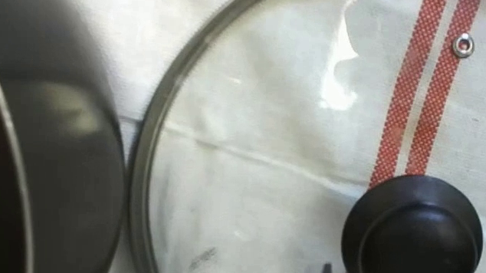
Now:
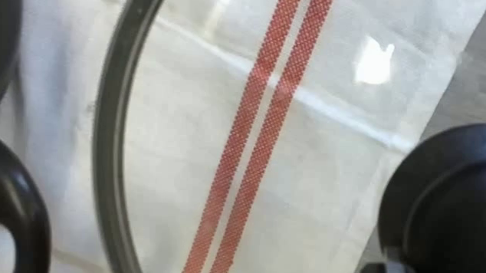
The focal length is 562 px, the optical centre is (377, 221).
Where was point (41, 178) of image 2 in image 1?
out of view
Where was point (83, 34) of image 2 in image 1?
[180, 188]
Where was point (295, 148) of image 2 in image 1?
hidden
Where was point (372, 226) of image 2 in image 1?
out of view
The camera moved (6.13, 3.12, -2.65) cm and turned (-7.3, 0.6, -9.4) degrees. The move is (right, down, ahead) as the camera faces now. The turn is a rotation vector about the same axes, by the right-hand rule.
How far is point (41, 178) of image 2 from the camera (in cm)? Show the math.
In image 1: out of view, so can't triangulate
Estimated depth ≈ 31.4 cm
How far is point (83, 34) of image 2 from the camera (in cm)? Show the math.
In image 1: (180, 188)
Lens distortion: small
Corrected for the turn = (180, 188) rotated by (7.3, -0.6, 9.4) degrees = (184, 82)
Shift in x = 184 - 83 = 101 px
Pixels from centre = 184 - 377 = -193 px
Depth = (focal length · move right - pixels from centre · move ahead) / shift = (562 · 6.13 - (-193) · (-2.65)) / 101 = (3445.06 - 511.45) / 101 = 2933.61 / 101 = 29.0 cm
